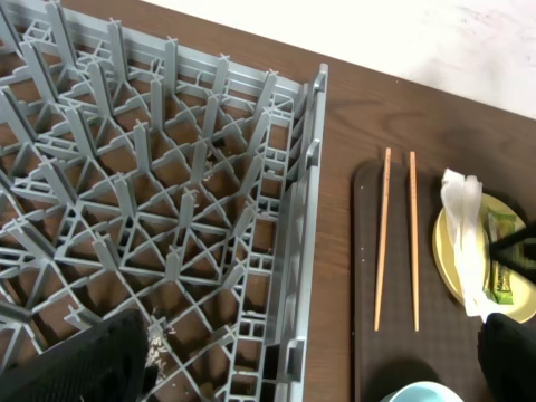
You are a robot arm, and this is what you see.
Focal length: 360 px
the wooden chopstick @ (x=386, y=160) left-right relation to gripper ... right
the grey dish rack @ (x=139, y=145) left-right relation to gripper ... left
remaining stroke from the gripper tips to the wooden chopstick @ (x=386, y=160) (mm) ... 400
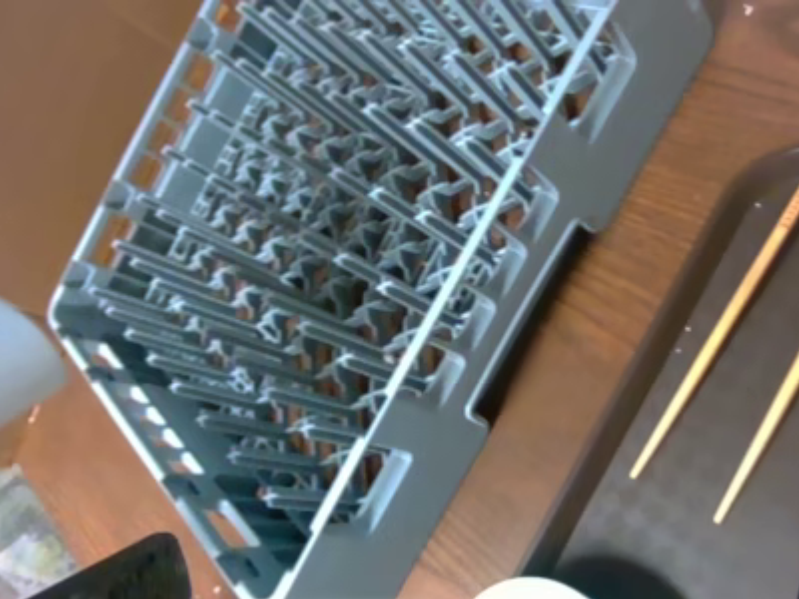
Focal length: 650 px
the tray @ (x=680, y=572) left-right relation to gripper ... right
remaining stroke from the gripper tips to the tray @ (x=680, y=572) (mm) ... 206
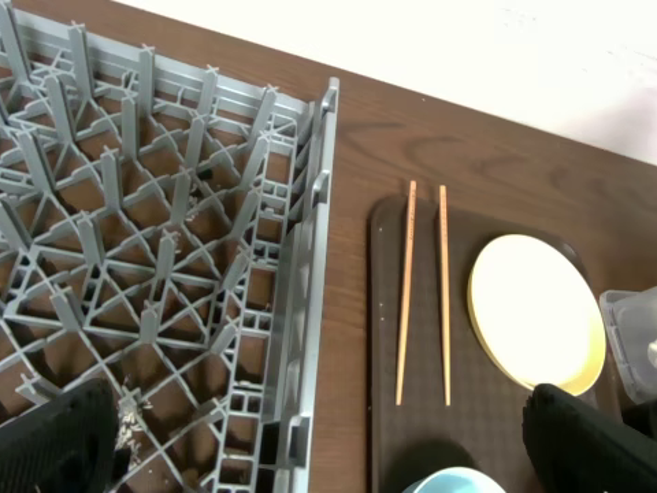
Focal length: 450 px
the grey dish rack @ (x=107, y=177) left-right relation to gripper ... left
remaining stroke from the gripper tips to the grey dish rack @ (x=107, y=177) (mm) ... 255
